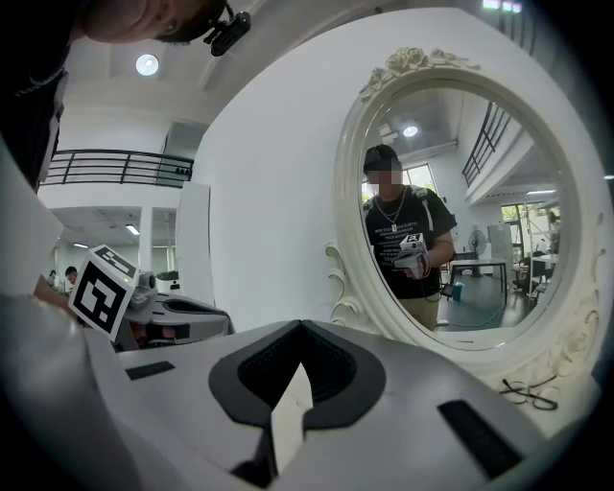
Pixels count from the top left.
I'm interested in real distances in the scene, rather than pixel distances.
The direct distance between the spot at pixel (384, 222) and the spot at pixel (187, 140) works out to 5317 mm.
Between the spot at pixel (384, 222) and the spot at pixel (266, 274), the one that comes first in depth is the spot at pixel (384, 222).
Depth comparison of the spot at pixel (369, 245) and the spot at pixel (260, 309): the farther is the spot at pixel (260, 309).
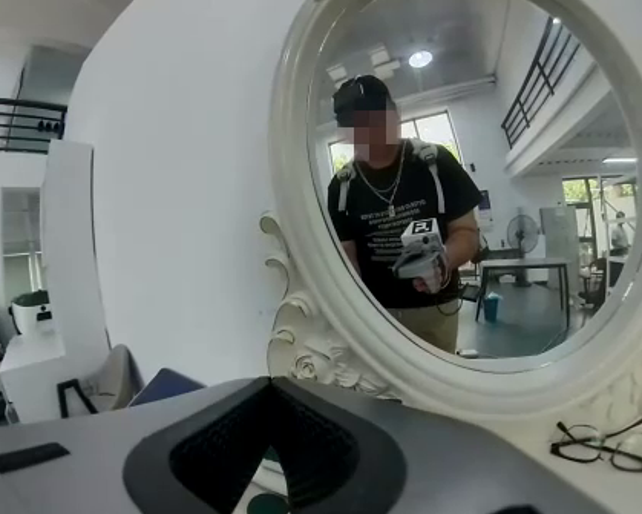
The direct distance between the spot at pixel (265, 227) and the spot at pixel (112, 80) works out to 1344 mm.
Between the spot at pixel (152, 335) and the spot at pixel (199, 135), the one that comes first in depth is the spot at pixel (199, 135).
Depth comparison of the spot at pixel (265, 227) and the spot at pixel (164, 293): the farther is the spot at pixel (164, 293).
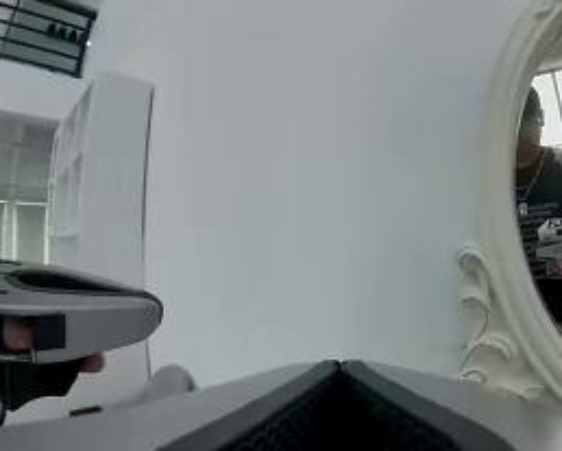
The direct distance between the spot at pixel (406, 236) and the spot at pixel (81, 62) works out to 3707 mm.
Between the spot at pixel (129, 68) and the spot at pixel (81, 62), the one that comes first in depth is the spot at pixel (129, 68).
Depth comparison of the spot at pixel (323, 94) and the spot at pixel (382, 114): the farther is the spot at pixel (323, 94).
